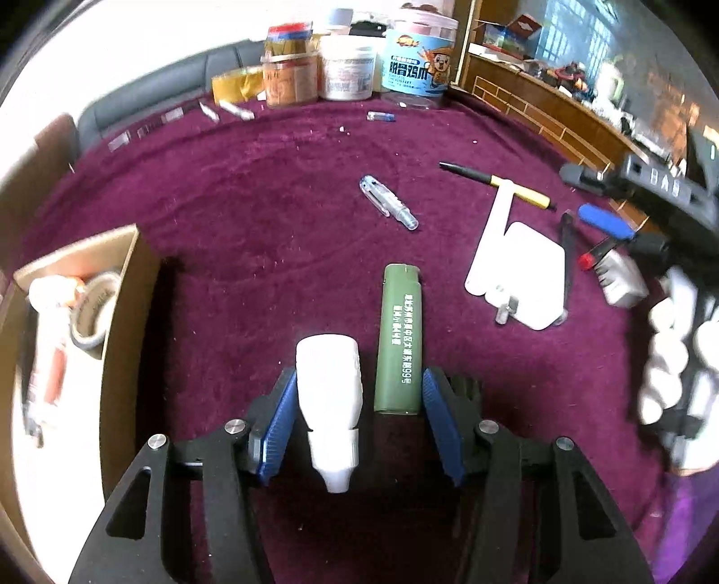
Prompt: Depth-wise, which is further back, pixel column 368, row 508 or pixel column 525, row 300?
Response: pixel column 525, row 300

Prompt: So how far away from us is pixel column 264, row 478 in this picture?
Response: 62 millimeters

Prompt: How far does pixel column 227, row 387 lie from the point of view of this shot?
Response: 117 millimeters

